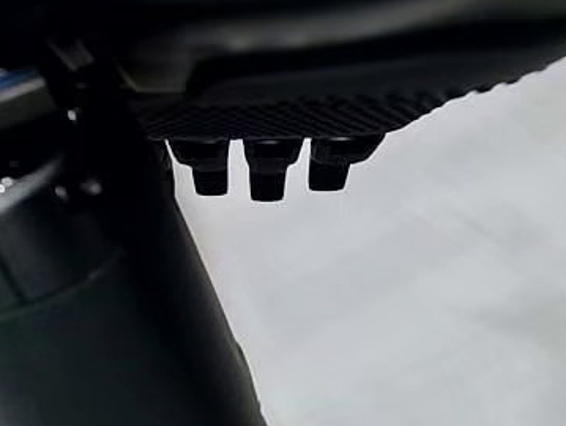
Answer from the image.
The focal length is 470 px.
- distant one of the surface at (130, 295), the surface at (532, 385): the surface at (532, 385)
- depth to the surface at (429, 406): 64 cm
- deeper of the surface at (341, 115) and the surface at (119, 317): the surface at (341, 115)
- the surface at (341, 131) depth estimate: 9 cm
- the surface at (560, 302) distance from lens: 68 cm
